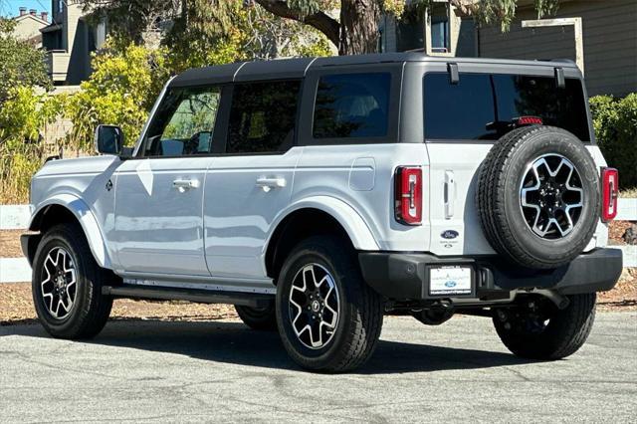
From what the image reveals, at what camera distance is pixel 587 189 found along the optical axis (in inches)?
357

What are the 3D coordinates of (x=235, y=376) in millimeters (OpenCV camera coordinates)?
(-543, 1076, 9164)

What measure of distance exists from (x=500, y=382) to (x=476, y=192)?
4.01 feet

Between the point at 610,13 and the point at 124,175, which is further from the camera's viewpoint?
the point at 610,13

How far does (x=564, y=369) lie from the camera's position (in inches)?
380

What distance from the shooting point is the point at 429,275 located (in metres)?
8.73

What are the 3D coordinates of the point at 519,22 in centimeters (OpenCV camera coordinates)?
(423, -400, 2959)

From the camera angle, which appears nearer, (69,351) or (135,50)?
(69,351)

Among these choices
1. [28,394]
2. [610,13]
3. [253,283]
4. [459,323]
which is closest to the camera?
[28,394]

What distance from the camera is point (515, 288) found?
904 centimetres

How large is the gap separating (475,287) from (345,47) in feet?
35.7

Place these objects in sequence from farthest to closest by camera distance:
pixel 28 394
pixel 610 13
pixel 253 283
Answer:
1. pixel 610 13
2. pixel 253 283
3. pixel 28 394

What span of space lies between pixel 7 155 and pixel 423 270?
14589 mm

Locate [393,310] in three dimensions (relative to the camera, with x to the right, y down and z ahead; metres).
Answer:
(0.50, 0.65, 9.34)

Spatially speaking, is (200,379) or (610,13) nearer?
(200,379)

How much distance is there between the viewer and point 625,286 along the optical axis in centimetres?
1614

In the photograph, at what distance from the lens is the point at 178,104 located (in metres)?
10.8

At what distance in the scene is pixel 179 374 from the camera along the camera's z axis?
9.23 m

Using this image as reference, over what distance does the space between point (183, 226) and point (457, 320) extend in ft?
12.0

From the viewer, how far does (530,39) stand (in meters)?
29.7

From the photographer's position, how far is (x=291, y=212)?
9.42 metres

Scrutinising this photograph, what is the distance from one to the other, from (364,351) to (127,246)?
263cm

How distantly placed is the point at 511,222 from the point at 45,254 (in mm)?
4428
